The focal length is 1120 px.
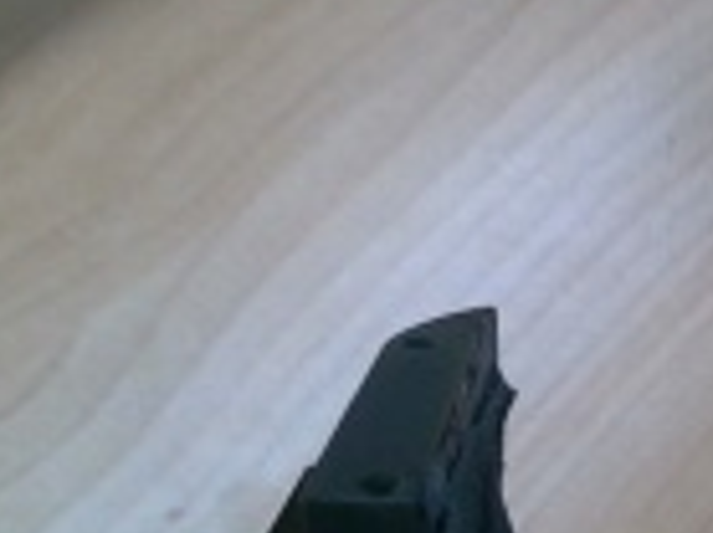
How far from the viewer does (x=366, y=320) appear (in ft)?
0.682

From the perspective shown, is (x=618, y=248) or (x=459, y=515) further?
(x=618, y=248)

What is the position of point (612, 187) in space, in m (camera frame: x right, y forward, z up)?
(0.052, 0.223, 0.016)

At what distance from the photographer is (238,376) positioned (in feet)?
0.663

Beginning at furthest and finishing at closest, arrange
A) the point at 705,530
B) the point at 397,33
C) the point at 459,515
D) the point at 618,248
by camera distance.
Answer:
the point at 397,33 → the point at 618,248 → the point at 705,530 → the point at 459,515

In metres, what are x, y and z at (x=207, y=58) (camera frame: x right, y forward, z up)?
(-0.027, 0.234, 0.040)

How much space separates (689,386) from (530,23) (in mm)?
88

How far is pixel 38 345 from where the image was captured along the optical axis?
204 millimetres

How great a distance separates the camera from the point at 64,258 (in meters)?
0.212

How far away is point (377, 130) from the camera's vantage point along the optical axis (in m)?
0.228

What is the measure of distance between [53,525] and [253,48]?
0.330 ft

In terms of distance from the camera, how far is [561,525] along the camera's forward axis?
0.623ft

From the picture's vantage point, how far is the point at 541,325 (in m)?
0.208

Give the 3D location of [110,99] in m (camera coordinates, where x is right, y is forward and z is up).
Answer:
(-0.044, 0.229, 0.030)

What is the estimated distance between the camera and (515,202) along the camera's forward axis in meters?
0.221

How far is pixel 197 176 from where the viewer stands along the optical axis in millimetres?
221

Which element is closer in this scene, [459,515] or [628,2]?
[459,515]

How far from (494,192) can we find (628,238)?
28mm

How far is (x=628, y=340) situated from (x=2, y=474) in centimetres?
11.0

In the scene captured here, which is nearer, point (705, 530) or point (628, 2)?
point (705, 530)

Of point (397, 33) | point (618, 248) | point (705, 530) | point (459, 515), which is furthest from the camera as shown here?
point (397, 33)

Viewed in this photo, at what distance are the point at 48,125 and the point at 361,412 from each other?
0.496 feet

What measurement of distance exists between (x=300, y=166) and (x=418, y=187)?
0.074 ft
